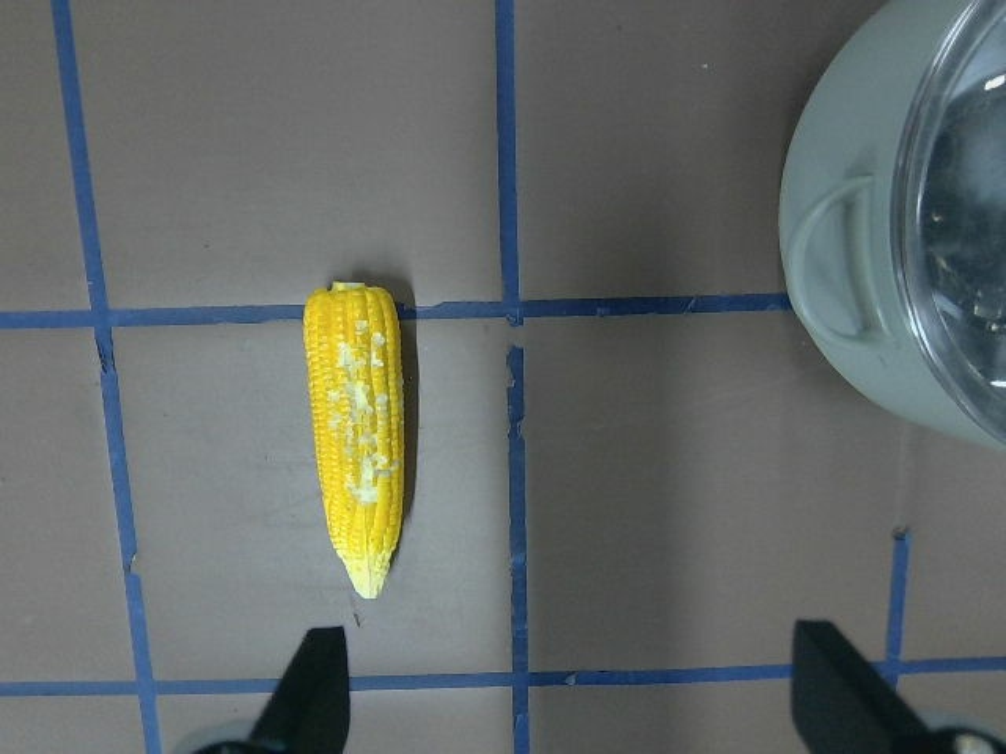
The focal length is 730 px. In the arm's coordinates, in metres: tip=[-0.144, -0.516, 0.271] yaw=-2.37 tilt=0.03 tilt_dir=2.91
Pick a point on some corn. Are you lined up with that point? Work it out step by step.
Corn: at (360, 434)
Where the gripper would land: (522, 409)
Error right in the picture ≈ -0.089 m
Error up in the picture ≈ -0.003 m
Picture right, in the arm's axes = (cos(yaw), sin(yaw)) = (cos(-2.37), sin(-2.37)) = (-0.717, -0.697)
Picture up, in the arm's axes = (-sin(yaw), cos(yaw)) = (0.697, -0.717)
Move = error right · picture right + error up · picture up = -0.089 · (-0.717, -0.697) + (-0.003) · (0.697, -0.717) = (0.062, 0.064) m
Target = tip + move = (-0.144, -0.516) + (0.062, 0.064) = (-0.082, -0.452) m
Distance to move = √(0.062² + 0.064²) = 0.089 m
Lined up (within 0.02 m)? 0.089 ≥ 0.02, so no
